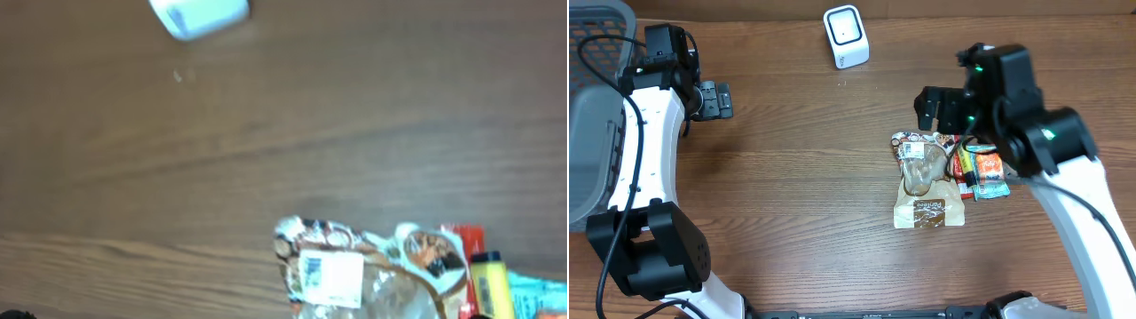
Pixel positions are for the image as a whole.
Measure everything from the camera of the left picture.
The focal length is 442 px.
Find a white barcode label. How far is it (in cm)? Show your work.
Location: (334, 277)
Opposite edges: (300, 277), (363, 280)
Size in pixels = sqrt((363 - 300)^2 + (280 - 277)^2) = 63 px
Real size ≈ 4.7 cm
Distance from the camera = focal length * real size / size in pixels = 442 * 4.7 / 63 = 33.0 cm
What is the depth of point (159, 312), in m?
0.41
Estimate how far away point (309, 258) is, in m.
0.35
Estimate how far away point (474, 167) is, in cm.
35.9
